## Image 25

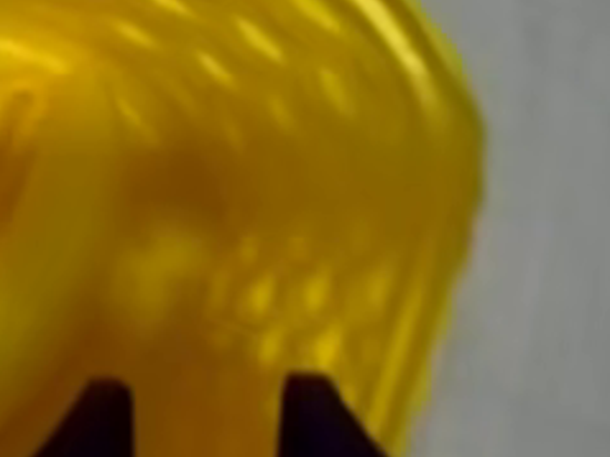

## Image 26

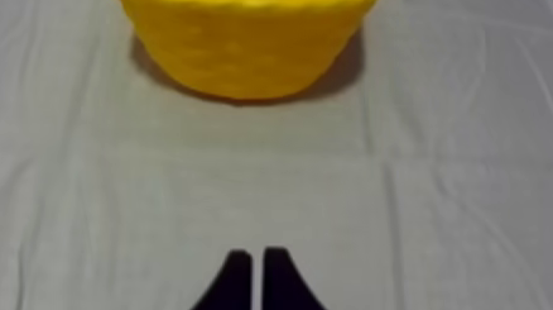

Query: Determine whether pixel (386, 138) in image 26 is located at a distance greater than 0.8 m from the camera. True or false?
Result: False
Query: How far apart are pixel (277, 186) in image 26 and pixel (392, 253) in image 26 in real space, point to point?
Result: About 0.088 m
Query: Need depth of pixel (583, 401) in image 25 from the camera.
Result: About 0.324 m
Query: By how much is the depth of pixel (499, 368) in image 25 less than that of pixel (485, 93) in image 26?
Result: 0.076 m
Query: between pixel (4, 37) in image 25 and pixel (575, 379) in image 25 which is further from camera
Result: Pixel (575, 379) in image 25
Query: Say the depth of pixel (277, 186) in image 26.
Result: About 0.326 m
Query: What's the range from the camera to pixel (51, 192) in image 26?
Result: About 0.309 m
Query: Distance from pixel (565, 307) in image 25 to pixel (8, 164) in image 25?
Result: About 0.188 m
